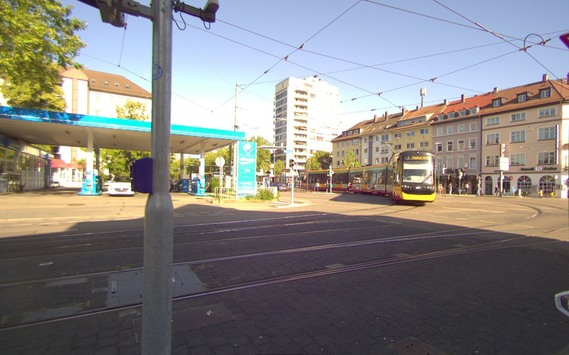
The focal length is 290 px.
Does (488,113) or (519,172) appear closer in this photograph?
(519,172)

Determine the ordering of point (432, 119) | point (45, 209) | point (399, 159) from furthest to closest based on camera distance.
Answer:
point (432, 119)
point (399, 159)
point (45, 209)

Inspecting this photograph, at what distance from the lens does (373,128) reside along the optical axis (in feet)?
255

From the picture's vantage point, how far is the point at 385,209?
47.4ft

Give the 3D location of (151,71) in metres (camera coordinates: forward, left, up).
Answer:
(1.59, 0.73, 0.57)

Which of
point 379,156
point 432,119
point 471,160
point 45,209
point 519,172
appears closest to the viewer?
point 45,209

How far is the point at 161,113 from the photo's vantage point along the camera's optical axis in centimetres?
170

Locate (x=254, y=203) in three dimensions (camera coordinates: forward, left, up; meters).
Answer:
(17.14, 1.92, -1.38)

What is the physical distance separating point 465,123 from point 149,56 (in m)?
66.9

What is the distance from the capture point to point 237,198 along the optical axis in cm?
1849

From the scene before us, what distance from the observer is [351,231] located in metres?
7.79

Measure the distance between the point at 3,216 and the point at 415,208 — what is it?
58.2 feet

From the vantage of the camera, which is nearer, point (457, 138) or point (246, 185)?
point (246, 185)

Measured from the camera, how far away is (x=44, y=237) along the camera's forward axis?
659 cm

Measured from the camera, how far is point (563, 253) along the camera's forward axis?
5.82 metres

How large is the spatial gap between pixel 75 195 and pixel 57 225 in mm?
11284

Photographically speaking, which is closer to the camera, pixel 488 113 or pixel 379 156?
pixel 488 113

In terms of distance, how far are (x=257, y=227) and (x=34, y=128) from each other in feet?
74.0

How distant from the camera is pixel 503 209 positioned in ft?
49.0

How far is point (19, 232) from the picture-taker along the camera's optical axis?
7.00 metres

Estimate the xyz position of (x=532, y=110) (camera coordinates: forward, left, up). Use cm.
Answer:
(4795, -4046, 1092)

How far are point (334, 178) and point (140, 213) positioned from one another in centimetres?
3357

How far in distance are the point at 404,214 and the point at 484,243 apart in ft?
18.5
